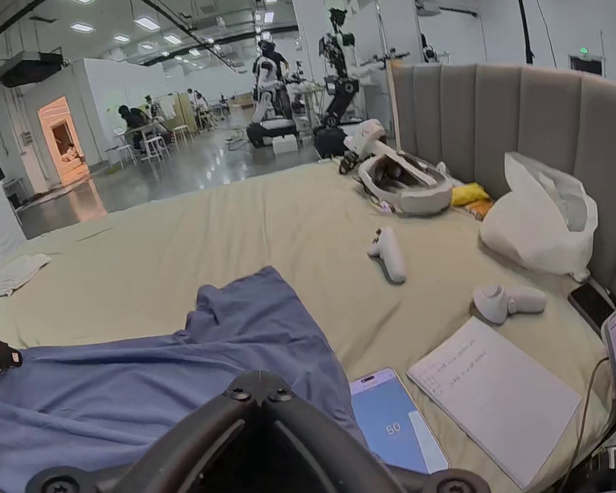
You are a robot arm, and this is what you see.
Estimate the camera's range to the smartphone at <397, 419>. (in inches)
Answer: 10.8
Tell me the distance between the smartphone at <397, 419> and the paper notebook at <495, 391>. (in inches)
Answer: 5.2
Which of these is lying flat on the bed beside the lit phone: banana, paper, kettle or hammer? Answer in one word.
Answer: Paper
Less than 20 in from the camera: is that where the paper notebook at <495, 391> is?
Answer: yes
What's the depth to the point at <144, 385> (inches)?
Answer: 13.0
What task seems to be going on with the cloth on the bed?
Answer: Handling or folding blue cloth
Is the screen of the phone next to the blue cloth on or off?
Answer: It is on
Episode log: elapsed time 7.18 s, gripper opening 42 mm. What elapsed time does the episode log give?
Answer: The elapsed time given is 7.18 s.
